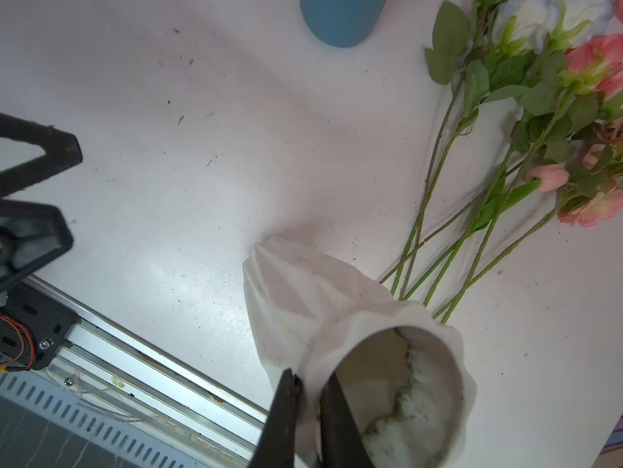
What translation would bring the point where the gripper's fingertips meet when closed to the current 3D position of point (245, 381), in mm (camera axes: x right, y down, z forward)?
(-86, 128, 244)

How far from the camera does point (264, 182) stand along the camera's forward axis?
0.326m

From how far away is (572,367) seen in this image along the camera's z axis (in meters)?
0.413

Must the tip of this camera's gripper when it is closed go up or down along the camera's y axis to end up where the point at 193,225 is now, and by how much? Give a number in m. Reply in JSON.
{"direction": "up", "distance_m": 0.061}

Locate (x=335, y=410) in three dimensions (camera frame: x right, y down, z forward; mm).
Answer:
(6, 45, 73)

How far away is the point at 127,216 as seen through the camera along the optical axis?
1.001 ft

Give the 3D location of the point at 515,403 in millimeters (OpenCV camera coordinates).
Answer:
(309, 239, 402)

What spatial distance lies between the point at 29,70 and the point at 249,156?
0.248 m

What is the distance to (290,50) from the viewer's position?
1.049 ft

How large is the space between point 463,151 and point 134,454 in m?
0.567

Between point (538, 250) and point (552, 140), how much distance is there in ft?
0.468

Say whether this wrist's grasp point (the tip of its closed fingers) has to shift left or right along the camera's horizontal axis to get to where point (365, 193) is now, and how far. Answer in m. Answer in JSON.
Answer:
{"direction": "right", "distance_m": 0.072}

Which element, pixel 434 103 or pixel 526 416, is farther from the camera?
pixel 526 416

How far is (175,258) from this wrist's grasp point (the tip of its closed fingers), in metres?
0.277

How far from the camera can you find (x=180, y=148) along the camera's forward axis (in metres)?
0.308

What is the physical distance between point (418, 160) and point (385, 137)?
0.054m

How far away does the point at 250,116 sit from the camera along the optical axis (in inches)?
12.51

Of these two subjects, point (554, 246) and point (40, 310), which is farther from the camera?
point (554, 246)

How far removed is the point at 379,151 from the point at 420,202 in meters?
0.086

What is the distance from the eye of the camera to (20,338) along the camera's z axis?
291 millimetres

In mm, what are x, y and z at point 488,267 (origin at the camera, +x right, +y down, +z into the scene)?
(253, 45, 379)

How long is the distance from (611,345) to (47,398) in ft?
2.622

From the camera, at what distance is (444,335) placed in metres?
0.100

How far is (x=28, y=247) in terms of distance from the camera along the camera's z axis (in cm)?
8.3

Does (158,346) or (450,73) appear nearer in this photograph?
(158,346)
